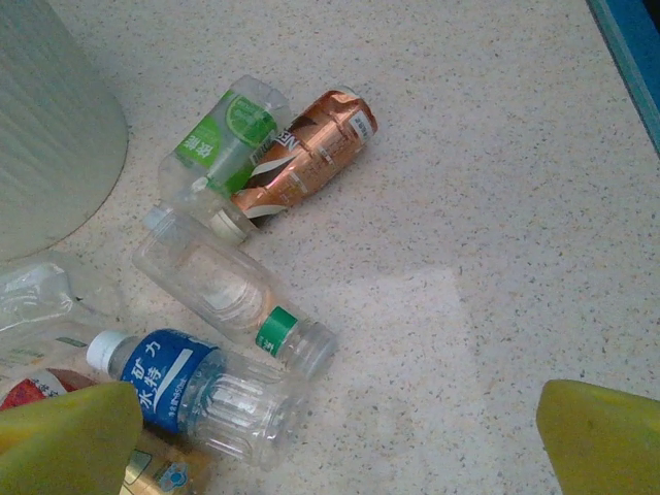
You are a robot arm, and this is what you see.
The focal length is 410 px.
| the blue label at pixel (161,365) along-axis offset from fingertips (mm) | 137 |
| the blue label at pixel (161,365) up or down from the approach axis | down |
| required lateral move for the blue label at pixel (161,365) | left |
